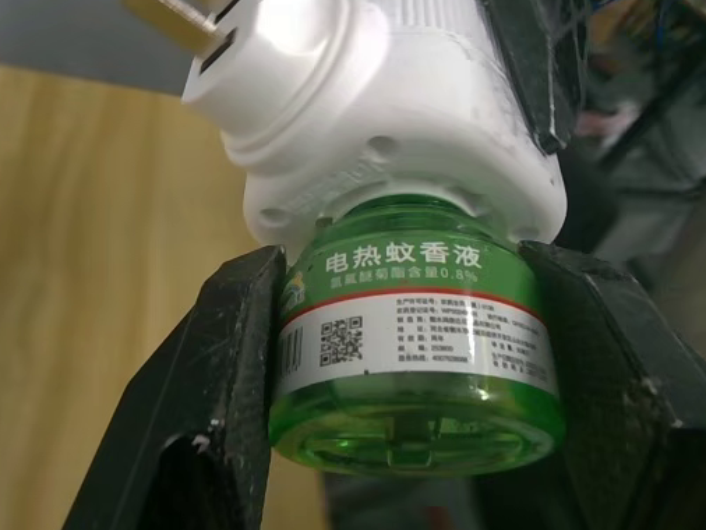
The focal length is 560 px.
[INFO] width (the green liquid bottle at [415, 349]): 4 cm
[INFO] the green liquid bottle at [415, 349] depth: 7 cm
